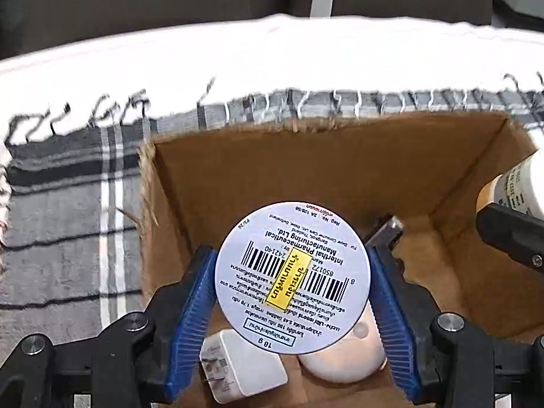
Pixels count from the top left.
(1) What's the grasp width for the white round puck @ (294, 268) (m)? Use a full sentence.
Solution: To fit around the white round puck @ (294, 268), the fingers should spread 0.048 metres.
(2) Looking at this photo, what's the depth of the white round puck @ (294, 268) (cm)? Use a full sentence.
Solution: Seen from the camera, the white round puck @ (294, 268) lies at a depth of 10.6 centimetres.
